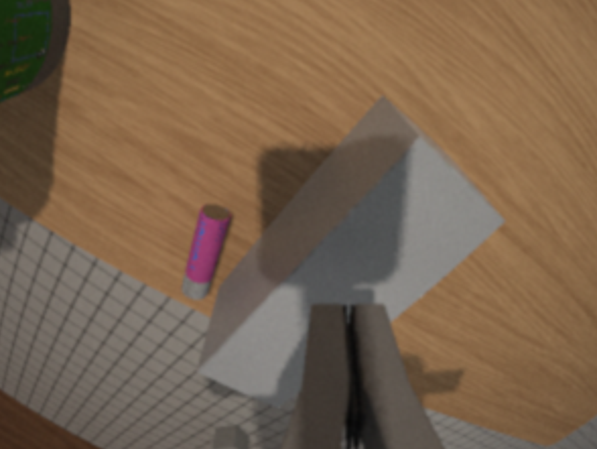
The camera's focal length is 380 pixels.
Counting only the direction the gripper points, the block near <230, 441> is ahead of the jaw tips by 6.8cm.
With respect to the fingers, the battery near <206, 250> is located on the left.
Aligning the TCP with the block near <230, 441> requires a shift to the left.
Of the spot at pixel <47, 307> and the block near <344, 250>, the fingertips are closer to the block near <344, 250>.
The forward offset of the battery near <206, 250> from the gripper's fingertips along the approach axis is 6.7cm.
